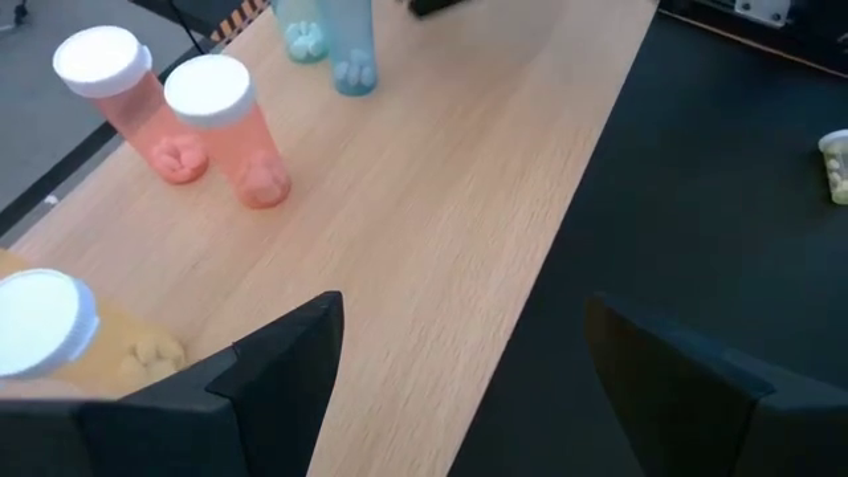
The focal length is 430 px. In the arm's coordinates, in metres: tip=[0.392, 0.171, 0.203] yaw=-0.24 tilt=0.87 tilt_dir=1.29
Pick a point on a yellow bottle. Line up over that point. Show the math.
Yellow bottle: at (53, 333)
Where the gripper would land: (449, 368)
Error right in the image ~ -0.098 m
Error up in the image ~ -0.007 m (as if seen from straight overhead; perspective puts the point's pixel above the landing spot)
Image right, in the arm's axes = (cos(yaw), sin(yaw)) = (cos(-0.24), sin(-0.24)) = (0.971, -0.238)
Image up, in the arm's axes = (-sin(yaw), cos(yaw)) = (0.238, 0.971)
Move = error right * image right + error up * image up = -0.098 * (0.971, -0.238) + (-0.007) * (0.238, 0.971) = (-0.097, 0.017) m
Target = tip + move = (0.392, 0.171) + (-0.097, 0.017) = (0.295, 0.188) m
Distance to move = sqrt((-0.097)**2 + 0.017**2) = 0.098 m
Lined up to begin with (within 0.02 m)? 0.098 >= 0.02, so no
